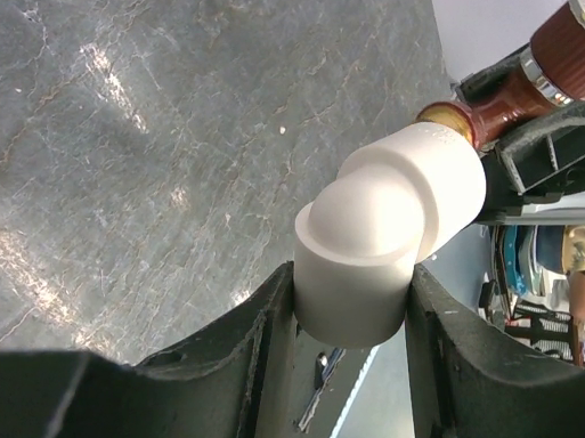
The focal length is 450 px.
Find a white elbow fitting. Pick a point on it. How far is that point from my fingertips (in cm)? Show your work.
Where the fingertips would meet: at (351, 264), depth ≈ 14.9 cm
White elbow fitting: at (409, 189), depth ≈ 11.8 cm
Forward = object depth - fingertip depth = 11.8 - 14.9 = -3.1 cm
Right of the fingertips ≈ 1.6 cm
Down from the fingertips ≈ -2.3 cm
Total distance = sqrt(forward^2 + right^2 + down^2) = sqrt((-3.1)^2 + 1.6^2 + (-2.3)^2) = 4.2 cm
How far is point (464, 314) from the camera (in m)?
0.094
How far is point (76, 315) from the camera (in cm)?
23.5
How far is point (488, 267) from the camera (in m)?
0.963
